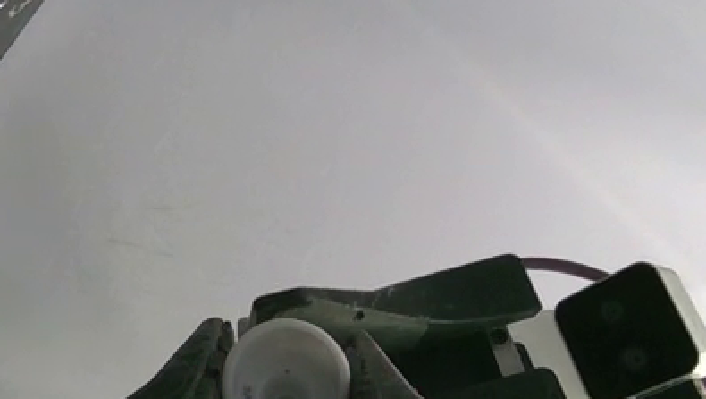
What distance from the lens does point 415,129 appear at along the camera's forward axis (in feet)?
2.585

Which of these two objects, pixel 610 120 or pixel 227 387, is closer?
pixel 227 387

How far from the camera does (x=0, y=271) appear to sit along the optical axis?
73.0 cm

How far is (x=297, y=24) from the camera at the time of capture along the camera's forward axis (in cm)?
75.7

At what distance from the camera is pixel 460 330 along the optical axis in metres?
0.243

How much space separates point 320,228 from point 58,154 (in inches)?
10.45

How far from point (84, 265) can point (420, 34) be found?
40.2 centimetres

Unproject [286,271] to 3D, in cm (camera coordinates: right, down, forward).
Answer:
(-6.8, 7.3, 77.9)

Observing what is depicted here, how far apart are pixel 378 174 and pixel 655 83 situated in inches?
12.03

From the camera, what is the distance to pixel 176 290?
762mm

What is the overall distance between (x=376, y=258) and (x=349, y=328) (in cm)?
60.0

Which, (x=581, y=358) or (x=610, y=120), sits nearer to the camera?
(x=581, y=358)

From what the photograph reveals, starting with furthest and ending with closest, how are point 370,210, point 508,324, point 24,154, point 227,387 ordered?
point 370,210
point 24,154
point 508,324
point 227,387

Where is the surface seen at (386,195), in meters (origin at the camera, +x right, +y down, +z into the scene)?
(0.033, -0.003, 0.789)

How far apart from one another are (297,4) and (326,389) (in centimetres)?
67.4

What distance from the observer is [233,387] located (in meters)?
0.117

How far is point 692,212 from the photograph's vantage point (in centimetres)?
84.8

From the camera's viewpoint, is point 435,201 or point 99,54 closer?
point 99,54

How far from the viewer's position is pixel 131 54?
72.8 cm

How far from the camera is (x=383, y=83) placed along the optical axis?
2.552 feet

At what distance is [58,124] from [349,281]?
32.5 centimetres

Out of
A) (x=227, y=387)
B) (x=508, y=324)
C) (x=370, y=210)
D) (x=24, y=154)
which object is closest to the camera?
(x=227, y=387)

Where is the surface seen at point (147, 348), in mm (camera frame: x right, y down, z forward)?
(-209, 151, 765)
